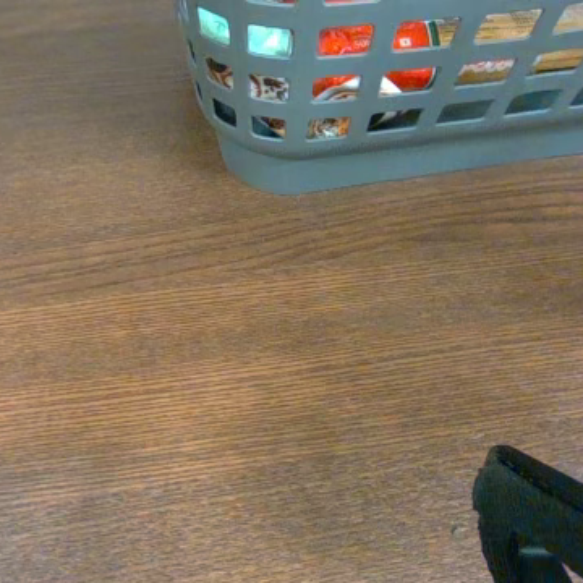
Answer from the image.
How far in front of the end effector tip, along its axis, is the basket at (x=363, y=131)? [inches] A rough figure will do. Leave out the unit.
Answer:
8
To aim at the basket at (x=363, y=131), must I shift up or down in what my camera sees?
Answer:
up
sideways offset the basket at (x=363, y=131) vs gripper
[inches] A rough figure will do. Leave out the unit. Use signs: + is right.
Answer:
3
